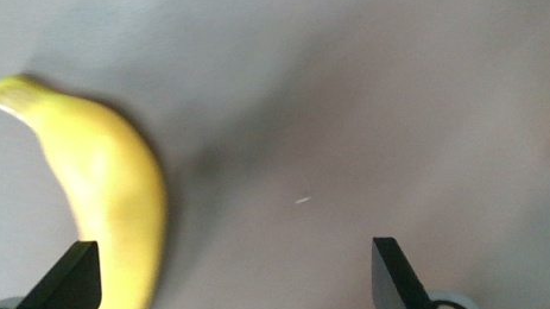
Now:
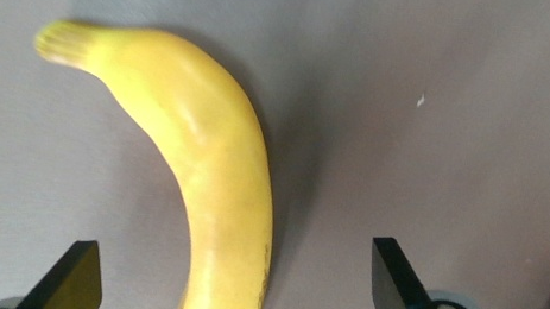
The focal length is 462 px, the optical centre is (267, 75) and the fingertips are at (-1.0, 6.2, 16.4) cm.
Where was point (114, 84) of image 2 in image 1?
[45, 139]
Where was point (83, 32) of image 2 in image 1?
[30, 92]
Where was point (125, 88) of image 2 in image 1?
[52, 148]
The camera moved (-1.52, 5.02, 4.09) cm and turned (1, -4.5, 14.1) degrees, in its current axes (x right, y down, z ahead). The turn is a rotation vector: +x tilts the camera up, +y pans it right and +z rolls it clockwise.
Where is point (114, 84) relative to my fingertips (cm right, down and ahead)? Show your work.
In image 1: (45, 139)
Lens distortion: small
Corrected for the turn = (45, 139) rotated by (-1, 4.5, -14.1) degrees = (109, 191)
Parallax in y = 191 - 84 = 107 px
Pixels from centre = 191 - 75 = 116 px
Depth = (focal length * move down - pixels from centre * move ahead) / parallax = (462 * 5.02 - 116 * 4.09) / 107 = (2319.24 - 474.44) / 107 = 1844.8 / 107 = 17.2 cm
Right of the camera = (x - centre x) * depth / focal length = (114 - 267) * 17.2 / 462 = -5.7 cm
Down from the camera = (y - centre y) * depth / focal length = (84 - 75) * 17.2 / 462 = 0.3 cm
Offset = (right, down, depth) - fingertips = (-5.7, 0.3, 17.2) - (-1.0, 6.2, 16.4) = (-4.7, -5.9, 0.8) cm
If I closed now, would that point be between the fingertips? no
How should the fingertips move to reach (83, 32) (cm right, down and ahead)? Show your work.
In image 1: (30, 92)
Lens distortion: small
Corrected for the turn = (30, 92) rotated by (-1, 4.5, -14.1) degrees = (85, 150)
Parallax in y = 150 - 32 = 118 px
Pixels from centre = 150 - 75 = 75 px
Depth = (focal length * move down - pixels from centre * move ahead) / parallax = (462 * 5.02 - 75 * 4.09) / 118 = (2319.24 - 306.75) / 118 = 2012.49 / 118 = 17.1 cm
Right of the camera = (x - centre x) * depth / focal length = (83 - 267) * 17.1 / 462 = -6.8 cm
Down from the camera = (y - centre y) * depth / focal length = (32 - 75) * 17.1 / 462 = -1.6 cm
Offset = (right, down, depth) - fingertips = (-6.8, -1.6, 17.1) - (-1.0, 6.2, 16.4) = (-5.8, -7.8, 0.7) cm
If I closed now, would that point be between the fingertips? no
